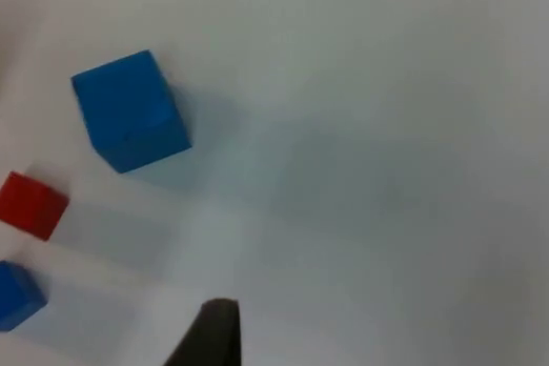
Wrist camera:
Width-wise, the small red block seen at (28, 206) comes in at 3.9 centimeters.
The distance from the camera to the blue cube seen at (129, 109) is 36.7 centimeters.
Looking through the camera, the small red block seen at (28, 206) is about 37.6 centimeters away.
